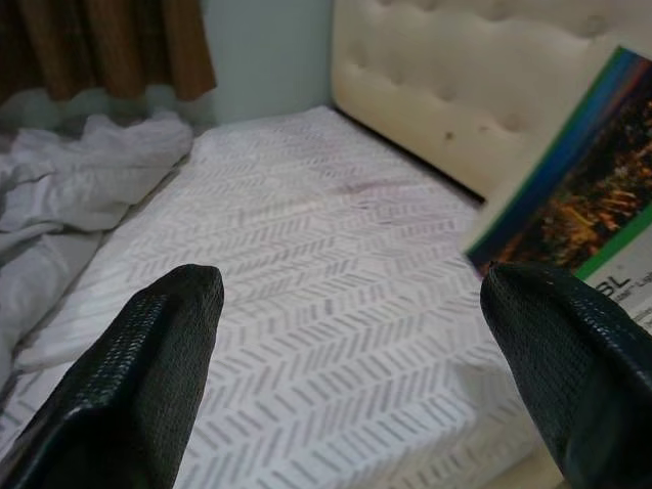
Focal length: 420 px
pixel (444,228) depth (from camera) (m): 0.713
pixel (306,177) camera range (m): 0.866
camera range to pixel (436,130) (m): 0.824
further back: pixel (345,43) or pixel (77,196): pixel (345,43)
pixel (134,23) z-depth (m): 0.870
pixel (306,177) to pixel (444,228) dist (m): 0.310
